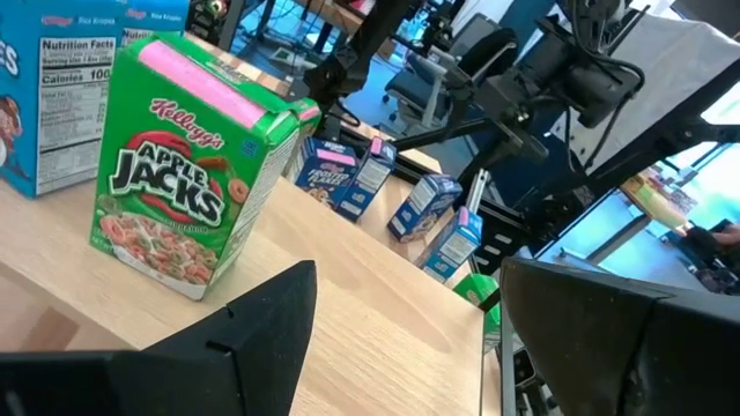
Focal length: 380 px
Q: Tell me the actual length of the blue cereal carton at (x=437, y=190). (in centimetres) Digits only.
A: 14.2
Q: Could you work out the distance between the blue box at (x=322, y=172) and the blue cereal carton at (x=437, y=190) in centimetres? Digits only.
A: 19.9
